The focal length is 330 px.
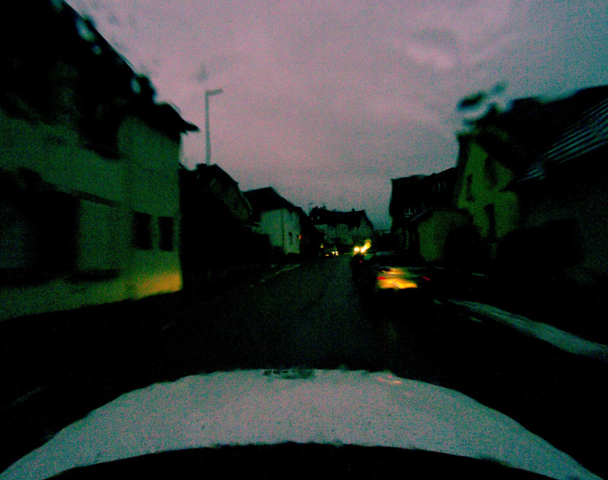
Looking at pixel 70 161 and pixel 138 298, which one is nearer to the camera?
pixel 70 161

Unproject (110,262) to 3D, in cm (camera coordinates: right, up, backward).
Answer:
(-479, -55, -772)

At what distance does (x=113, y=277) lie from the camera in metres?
7.79

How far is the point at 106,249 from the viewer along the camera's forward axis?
7.62 metres

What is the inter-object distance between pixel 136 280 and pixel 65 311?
91.6 inches

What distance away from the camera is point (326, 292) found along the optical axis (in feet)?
37.9

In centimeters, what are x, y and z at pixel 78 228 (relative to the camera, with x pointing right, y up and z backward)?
(-495, 24, -682)

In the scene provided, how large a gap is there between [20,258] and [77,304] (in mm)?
1481

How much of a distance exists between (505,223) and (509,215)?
0.54 meters

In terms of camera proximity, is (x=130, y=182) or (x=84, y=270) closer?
(x=84, y=270)

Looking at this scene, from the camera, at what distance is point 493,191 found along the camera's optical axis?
52.5ft

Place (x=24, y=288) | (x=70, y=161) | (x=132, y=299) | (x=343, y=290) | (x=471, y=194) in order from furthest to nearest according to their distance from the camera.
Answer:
(x=471, y=194) → (x=343, y=290) → (x=132, y=299) → (x=70, y=161) → (x=24, y=288)

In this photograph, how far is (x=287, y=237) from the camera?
1353 inches

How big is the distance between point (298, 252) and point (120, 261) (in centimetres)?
3151

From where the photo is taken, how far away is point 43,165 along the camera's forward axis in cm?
602

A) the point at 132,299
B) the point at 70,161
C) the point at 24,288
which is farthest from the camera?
the point at 132,299

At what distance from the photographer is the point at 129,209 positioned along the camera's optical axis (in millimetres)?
8478

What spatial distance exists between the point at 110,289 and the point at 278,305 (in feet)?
13.9

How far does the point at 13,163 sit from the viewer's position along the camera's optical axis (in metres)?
5.46

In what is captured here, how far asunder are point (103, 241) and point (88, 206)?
88 centimetres

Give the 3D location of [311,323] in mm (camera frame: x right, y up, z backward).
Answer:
(130, -1723, -6779)

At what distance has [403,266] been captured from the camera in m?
9.33
